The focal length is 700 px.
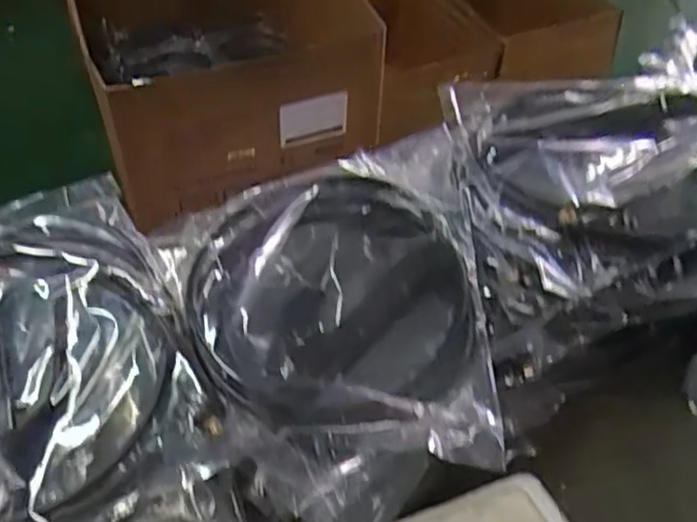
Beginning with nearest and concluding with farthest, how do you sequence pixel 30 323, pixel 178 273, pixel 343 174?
pixel 30 323 → pixel 178 273 → pixel 343 174

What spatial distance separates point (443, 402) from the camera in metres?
0.474

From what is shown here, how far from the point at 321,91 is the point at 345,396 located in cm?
109.4

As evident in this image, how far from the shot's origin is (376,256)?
55.5 cm

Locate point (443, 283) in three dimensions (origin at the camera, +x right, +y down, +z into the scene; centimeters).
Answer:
(6.9, 1.7, 52.4)

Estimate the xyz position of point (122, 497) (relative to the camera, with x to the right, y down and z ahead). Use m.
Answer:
(-0.144, 0.151, 0.426)

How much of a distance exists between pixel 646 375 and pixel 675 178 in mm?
178

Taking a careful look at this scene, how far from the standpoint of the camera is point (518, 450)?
22.88 inches

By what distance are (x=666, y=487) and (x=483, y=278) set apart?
24.9 cm

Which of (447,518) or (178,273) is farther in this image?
(178,273)

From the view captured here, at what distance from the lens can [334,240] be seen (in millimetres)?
570

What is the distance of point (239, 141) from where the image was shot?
1.473m

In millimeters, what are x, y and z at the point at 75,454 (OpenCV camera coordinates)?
(-181, 129, 439)

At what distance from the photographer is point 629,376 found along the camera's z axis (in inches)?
25.60

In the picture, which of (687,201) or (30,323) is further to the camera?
(687,201)

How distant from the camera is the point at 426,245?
1.782 ft

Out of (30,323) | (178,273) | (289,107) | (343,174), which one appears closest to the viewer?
(30,323)

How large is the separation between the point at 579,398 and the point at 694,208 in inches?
7.35

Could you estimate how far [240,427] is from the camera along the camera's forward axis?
457 millimetres

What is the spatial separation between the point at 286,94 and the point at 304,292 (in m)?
0.967

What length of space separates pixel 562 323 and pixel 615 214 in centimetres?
11.4

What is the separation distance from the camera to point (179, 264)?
0.551 m

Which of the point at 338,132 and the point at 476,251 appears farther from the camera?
the point at 338,132
